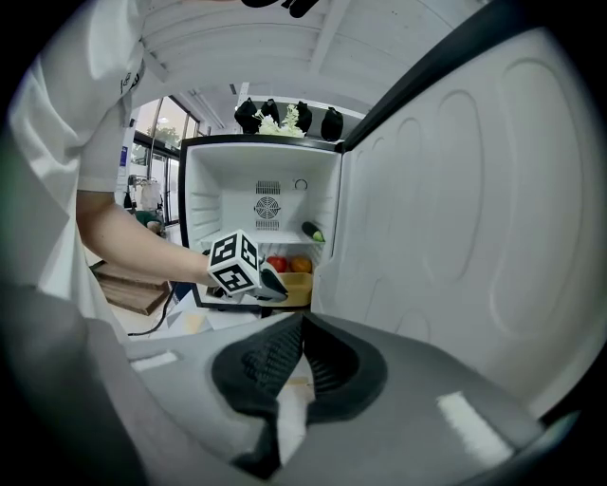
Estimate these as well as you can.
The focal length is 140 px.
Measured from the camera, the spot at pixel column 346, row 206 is 28.0 cm away.
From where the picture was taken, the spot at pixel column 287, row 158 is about 36.7 cm away.
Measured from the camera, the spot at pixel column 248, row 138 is 27.0 cm away.
